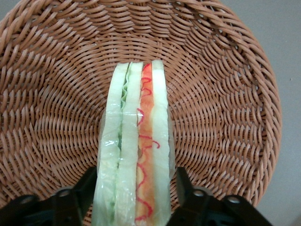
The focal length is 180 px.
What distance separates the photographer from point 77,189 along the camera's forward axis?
12.0cm

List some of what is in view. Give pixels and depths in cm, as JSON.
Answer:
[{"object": "basket", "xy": [221, 118], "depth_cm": 21.4}]

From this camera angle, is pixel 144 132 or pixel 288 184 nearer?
pixel 144 132

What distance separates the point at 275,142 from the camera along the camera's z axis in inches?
6.71

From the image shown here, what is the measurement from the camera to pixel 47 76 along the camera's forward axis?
0.202m

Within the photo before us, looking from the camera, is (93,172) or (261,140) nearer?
(93,172)

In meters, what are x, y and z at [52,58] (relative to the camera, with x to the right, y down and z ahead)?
(-0.106, -0.060, 0.193)

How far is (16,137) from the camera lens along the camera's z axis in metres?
0.195

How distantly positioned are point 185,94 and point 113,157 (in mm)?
115

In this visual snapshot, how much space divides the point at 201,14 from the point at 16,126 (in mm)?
215

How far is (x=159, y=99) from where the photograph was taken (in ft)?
0.489

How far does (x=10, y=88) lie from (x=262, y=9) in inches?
11.09

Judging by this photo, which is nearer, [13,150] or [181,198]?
[181,198]

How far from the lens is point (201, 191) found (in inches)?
4.47

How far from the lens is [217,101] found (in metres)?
0.209

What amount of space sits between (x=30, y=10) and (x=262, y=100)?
213mm

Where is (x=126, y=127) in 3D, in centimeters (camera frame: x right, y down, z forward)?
(-1.9, 0.9, 13.5)

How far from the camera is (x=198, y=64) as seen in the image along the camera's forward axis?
0.663ft
